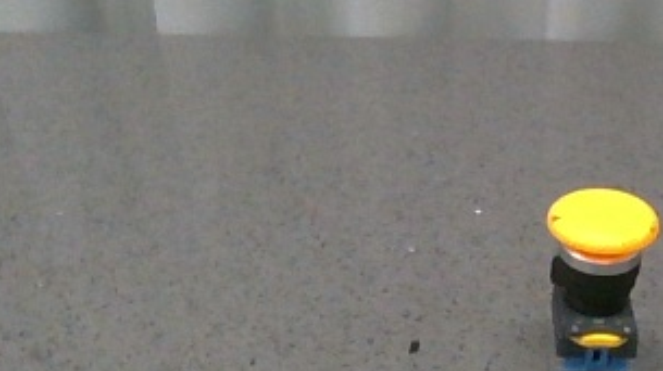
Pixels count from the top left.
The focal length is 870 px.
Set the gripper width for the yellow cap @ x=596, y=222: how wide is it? 4cm
